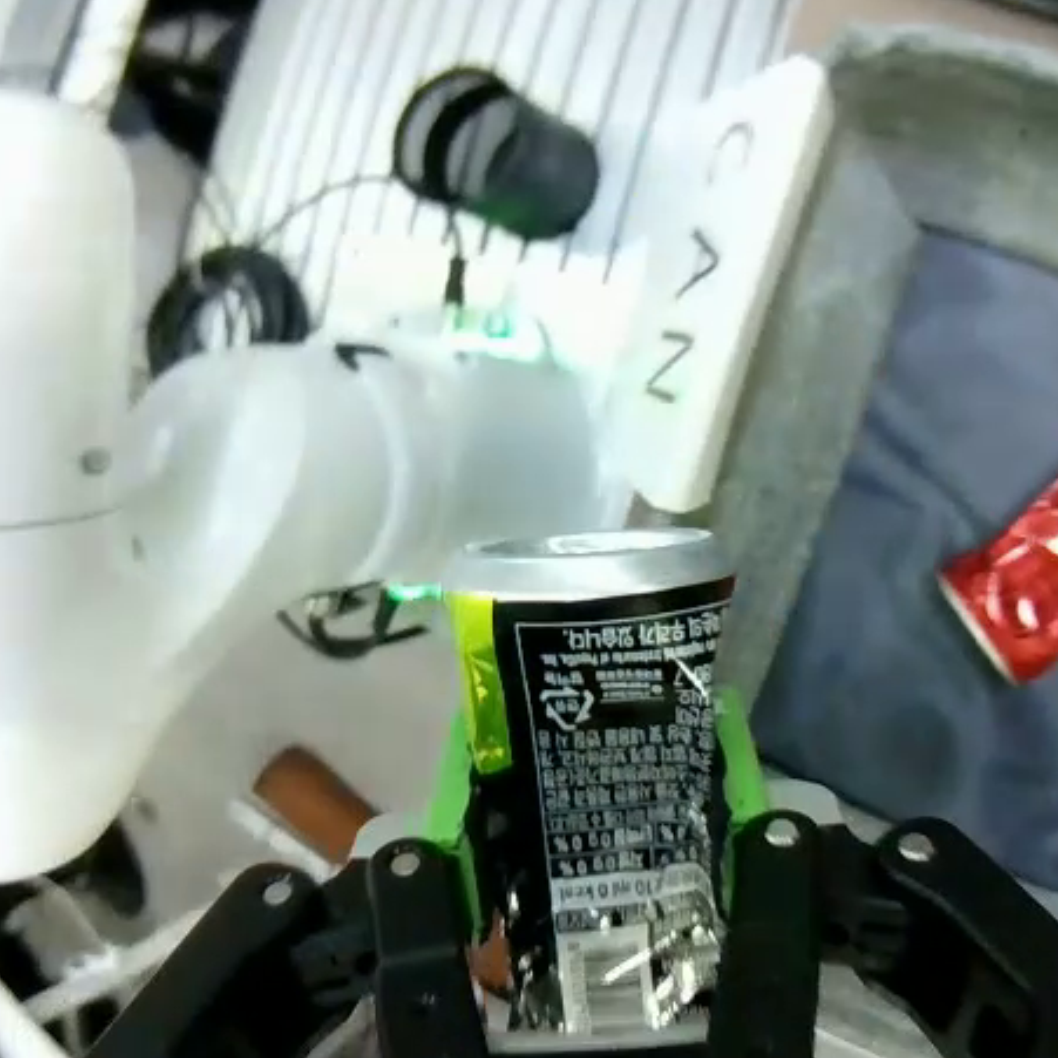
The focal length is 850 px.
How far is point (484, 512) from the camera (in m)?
0.347
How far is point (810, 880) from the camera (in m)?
0.092
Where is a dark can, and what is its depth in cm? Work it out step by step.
Pixel: (587, 634)
Edges: (478, 795), (721, 769)
Apparent size = √((721 − 478)² + (795 − 769)²) = 244 px
Real size ≈ 3.7 cm
Distance = focal length × real size ÷ apparent size = 850 × 3.7 ÷ 244 = 12.9 cm
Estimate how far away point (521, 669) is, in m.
0.121
